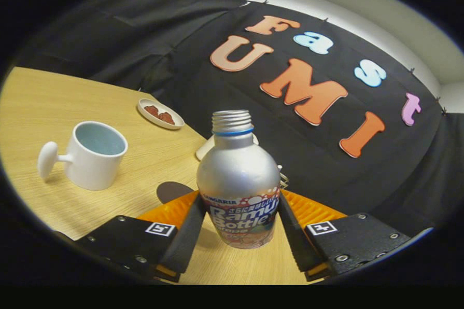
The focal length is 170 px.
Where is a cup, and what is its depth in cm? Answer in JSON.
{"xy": [95, 155], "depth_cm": 11.3}
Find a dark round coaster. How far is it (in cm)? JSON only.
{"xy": [172, 191], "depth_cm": 28.6}
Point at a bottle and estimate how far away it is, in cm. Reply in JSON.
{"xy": [238, 183], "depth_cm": 10.1}
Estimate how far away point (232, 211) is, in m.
0.106
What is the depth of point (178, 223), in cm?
8.8
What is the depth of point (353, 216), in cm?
7.2
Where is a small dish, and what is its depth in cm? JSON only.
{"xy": [160, 113], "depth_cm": 55.5}
